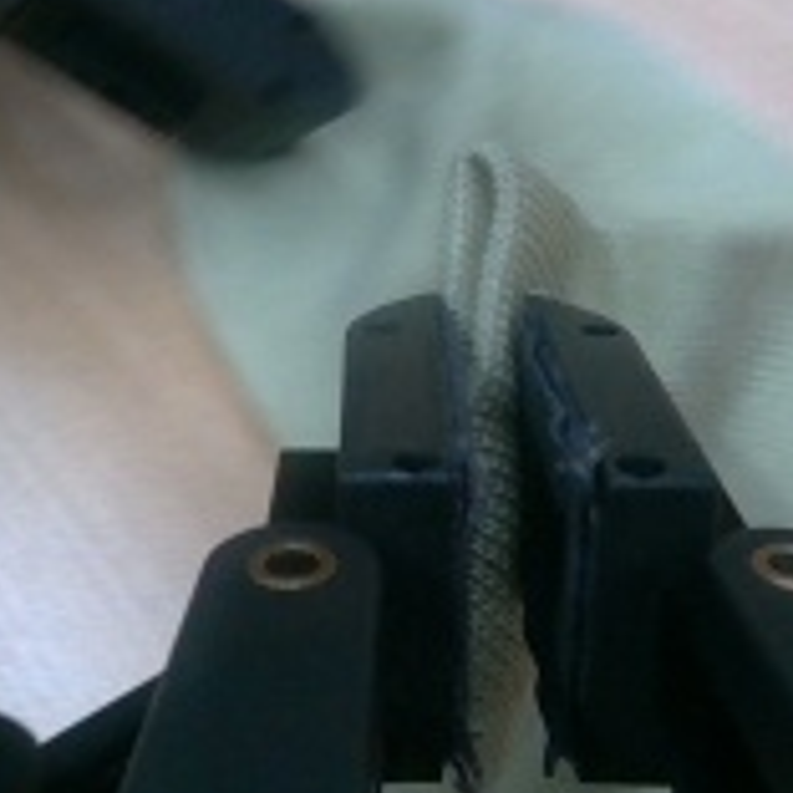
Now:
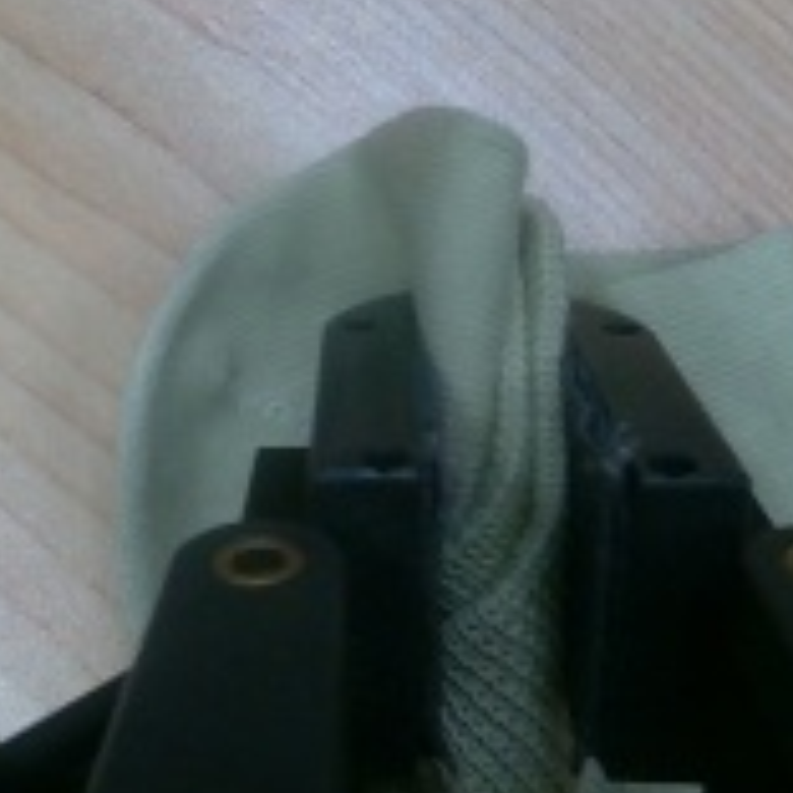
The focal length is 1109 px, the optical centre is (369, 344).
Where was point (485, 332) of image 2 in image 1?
moved
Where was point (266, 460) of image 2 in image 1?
on the gripper
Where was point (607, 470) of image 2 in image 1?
on the gripper
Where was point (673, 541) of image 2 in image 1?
on the gripper
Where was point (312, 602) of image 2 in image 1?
on the gripper
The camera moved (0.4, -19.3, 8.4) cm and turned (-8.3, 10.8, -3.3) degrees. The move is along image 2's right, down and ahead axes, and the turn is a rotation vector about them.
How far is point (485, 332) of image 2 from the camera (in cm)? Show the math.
Same point in image 1: it moved, so can't triangulate
Depth ~ 9.1 cm
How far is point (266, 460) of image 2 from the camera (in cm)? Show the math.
Same point in image 1: it moves with the camera, so can't triangulate
Depth ~ 8.6 cm
